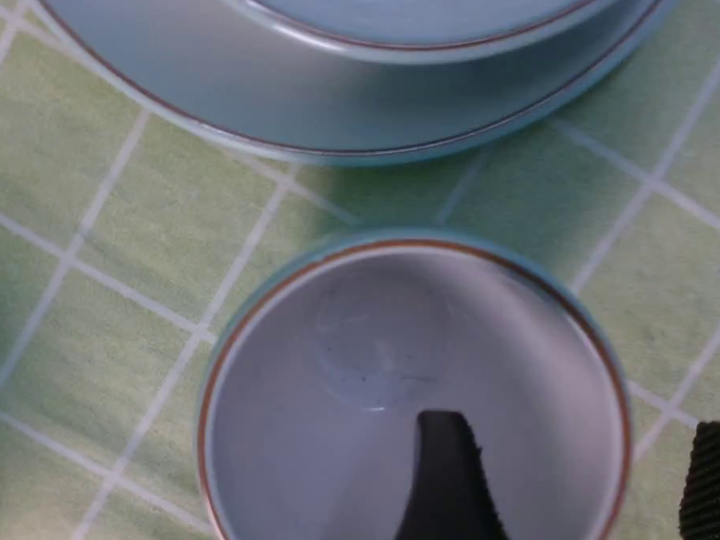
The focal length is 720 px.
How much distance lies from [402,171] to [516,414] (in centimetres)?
6.7

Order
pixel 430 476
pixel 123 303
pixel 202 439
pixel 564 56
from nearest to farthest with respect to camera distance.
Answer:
1. pixel 430 476
2. pixel 202 439
3. pixel 564 56
4. pixel 123 303

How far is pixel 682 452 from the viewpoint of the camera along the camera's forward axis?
19.8 cm

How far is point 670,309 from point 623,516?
58 mm

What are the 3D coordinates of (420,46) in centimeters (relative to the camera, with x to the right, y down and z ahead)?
(1.1, -4.1, 13.4)

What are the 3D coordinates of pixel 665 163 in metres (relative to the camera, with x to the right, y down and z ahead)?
(0.076, -0.027, 0.186)

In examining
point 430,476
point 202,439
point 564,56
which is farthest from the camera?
point 564,56

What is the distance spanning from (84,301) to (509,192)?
113 millimetres

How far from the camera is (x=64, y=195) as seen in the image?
0.595 feet

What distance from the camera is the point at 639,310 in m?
0.19

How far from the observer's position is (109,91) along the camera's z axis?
17.8 cm

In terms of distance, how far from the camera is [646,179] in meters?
0.19

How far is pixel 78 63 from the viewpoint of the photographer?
177mm

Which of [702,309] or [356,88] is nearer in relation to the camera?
[356,88]

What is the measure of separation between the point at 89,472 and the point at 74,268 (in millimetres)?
56

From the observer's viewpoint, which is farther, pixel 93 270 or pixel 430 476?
pixel 93 270

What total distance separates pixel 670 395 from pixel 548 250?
0.05 m

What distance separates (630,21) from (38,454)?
7.18 inches

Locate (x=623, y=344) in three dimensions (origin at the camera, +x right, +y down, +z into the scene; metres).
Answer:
(0.069, 0.019, 0.193)

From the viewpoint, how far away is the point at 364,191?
7.26 inches

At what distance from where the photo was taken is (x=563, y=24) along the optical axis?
13.1 centimetres

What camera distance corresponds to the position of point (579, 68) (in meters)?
0.17

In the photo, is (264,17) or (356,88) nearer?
(264,17)
